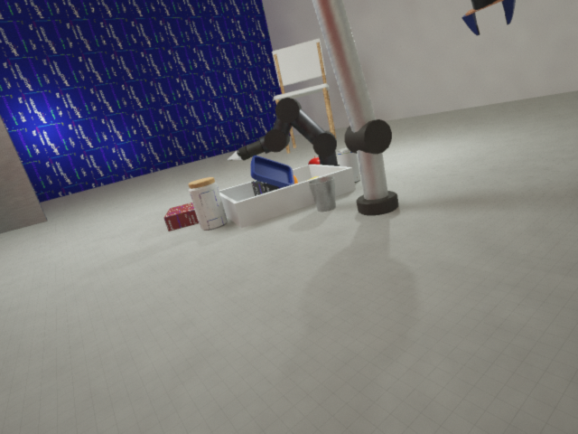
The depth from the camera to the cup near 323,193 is 90.1 centimeters.
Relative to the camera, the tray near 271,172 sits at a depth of 110.6 centimeters.
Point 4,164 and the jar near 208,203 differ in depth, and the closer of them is the jar near 208,203.
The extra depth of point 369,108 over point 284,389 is 40.1 centimeters.
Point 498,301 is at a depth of 40.4 centimeters.
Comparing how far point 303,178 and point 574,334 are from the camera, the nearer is point 574,334.
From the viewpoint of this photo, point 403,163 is 132.5 centimeters away.
